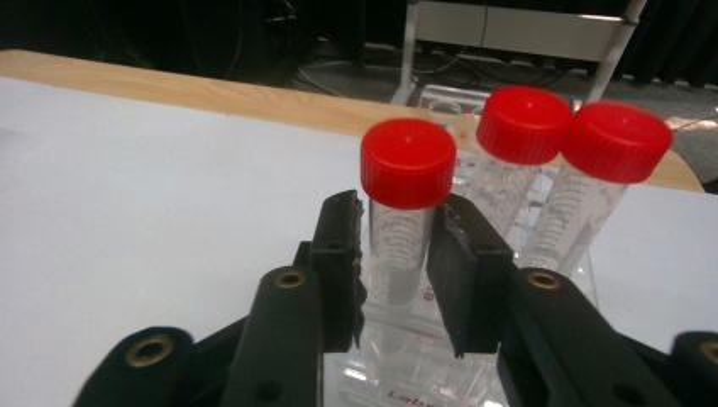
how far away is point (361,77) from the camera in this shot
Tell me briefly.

From where the picture was taken, point (361,77) is about 1805 mm away.

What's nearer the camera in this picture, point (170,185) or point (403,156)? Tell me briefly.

For point (170,185) versus point (403,156), closer to the camera is point (403,156).

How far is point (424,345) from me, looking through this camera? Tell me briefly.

From the lens, point (424,345) is about 106 mm away.

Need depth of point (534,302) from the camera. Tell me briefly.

From the lens, point (534,302) is about 62 mm away.

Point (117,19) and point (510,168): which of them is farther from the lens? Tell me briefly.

Of point (117,19) and point (510,168), the camera is farther from point (117,19).

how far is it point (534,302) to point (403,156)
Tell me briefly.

As the crow flies, point (534,302) to point (403,156) is 33 mm.

